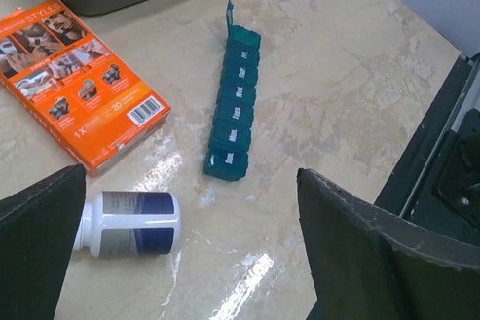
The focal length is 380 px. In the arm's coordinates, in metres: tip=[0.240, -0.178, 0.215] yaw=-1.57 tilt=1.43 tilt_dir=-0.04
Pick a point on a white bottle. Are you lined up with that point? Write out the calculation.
White bottle: pixel (129, 224)
Spot straight below the gripper: (125, 275)
Offset right in the image ≈ -0.005 m
Offset up in the image ≈ 0.027 m
Image right, in the arm's axes = (cos(yaw), sin(yaw)) = (cos(-1.57), sin(-1.57)) = (0.001, -1.000)
Image up, in the arm's axes = (-sin(yaw), cos(yaw)) = (1.000, 0.001)
Move = offset right × image right + offset up × image up = -0.005 × (0.001, -1.000) + 0.027 × (1.000, 0.001) = (0.027, 0.005) m
Target = tip + move = (0.240, -0.178) + (0.027, 0.005) = (0.267, -0.173) m
Distance to move = √(0.027² + 0.005²) = 0.027 m
Lined up (within 0.02 m)? 0.027 ≥ 0.02, so no
